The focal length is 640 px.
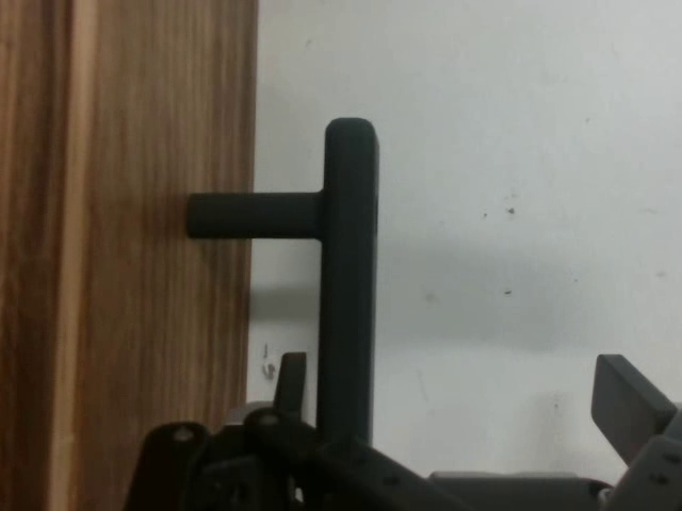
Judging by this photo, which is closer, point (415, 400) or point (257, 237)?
point (257, 237)

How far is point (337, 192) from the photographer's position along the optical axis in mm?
176

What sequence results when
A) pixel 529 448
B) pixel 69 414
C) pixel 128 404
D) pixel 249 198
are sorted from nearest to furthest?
1. pixel 69 414
2. pixel 128 404
3. pixel 249 198
4. pixel 529 448

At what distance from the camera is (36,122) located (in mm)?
128

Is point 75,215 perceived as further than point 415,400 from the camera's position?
No

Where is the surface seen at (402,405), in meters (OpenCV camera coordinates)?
(0.023, 0.057, 0.243)

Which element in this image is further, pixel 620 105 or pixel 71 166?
pixel 620 105

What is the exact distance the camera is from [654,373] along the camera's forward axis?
229mm

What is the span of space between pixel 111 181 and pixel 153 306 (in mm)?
37

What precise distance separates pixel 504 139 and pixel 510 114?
0.40 inches

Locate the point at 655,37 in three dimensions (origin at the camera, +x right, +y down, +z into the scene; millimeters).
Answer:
(116, -80, 240)

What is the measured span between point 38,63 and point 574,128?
18.5 cm

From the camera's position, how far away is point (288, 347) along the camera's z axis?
0.253 meters

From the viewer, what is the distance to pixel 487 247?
24.3 cm

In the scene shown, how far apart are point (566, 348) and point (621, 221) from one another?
1.98 inches

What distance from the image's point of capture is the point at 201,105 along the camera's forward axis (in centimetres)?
19.7

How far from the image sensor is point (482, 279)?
0.794ft

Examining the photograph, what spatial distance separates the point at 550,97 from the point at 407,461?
5.78 inches

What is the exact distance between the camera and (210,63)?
0.204 m

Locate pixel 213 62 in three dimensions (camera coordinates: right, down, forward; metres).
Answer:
(-0.041, -0.062, 0.207)

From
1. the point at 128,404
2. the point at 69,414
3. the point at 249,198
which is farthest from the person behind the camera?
the point at 249,198

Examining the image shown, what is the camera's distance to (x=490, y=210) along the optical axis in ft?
0.801

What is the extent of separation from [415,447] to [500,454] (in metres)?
0.031
